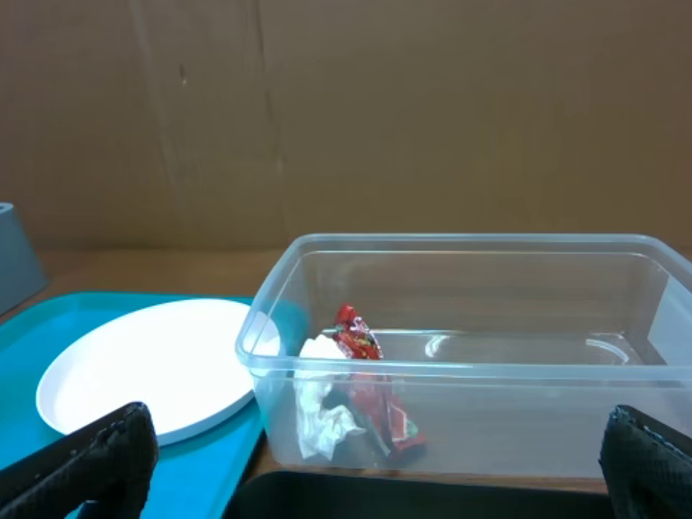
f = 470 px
Input: If I'm looking through this camera, how far away is the spot at pixel <317, 433>?
Output: About 30 centimeters
Input: I want to know how far the spot at pixel <401, 287> is from the camera.
Output: About 43 centimeters
Input: Tell me the distance between the camera and the spot at pixel <405, 82>.
Output: About 53 centimeters
Input: Measure the spot at pixel <401, 287> to the spot at pixel <405, 82>, straight line.
Output: About 25 centimeters
Input: In this picture, how far from the camera is the spot at pixel <228, 333>?
Output: About 44 centimeters
